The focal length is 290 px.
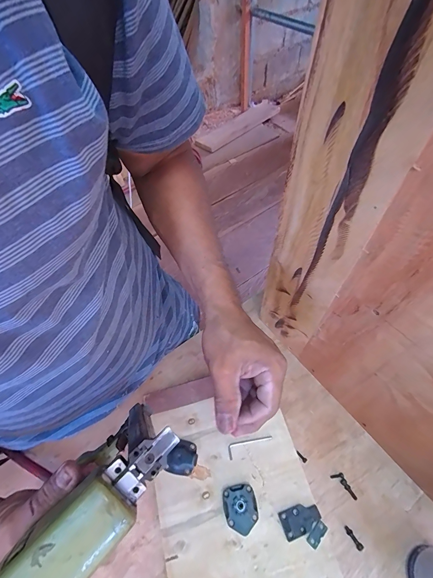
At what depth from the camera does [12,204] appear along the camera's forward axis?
160 millimetres

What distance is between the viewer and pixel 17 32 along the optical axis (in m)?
0.14

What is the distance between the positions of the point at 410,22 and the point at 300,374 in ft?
1.45

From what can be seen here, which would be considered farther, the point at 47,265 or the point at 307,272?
the point at 307,272

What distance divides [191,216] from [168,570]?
1.424 ft

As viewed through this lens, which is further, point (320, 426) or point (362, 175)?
point (320, 426)

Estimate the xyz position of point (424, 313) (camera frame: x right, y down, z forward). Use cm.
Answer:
(17.7, 2.1, 24.4)

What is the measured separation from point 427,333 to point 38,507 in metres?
0.35

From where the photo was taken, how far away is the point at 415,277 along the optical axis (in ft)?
0.77

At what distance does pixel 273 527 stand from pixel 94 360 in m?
0.33

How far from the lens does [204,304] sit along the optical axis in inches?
12.15

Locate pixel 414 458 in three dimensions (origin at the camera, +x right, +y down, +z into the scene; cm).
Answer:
(25.7, 22.0, 37.4)

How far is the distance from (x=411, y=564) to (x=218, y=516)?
0.24 m

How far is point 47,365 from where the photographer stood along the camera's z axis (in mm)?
228

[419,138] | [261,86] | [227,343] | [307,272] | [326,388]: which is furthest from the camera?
[261,86]

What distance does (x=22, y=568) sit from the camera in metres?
0.17

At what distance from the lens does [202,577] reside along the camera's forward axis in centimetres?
35.3

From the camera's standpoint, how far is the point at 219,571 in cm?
35.6

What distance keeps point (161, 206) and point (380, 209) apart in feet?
0.75

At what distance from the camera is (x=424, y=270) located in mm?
223

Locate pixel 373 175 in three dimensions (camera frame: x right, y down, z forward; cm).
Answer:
(11.8, -8.5, 21.5)

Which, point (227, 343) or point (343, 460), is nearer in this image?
point (227, 343)

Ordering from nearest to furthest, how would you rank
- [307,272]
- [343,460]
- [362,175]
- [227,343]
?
[362,175] < [227,343] < [307,272] < [343,460]
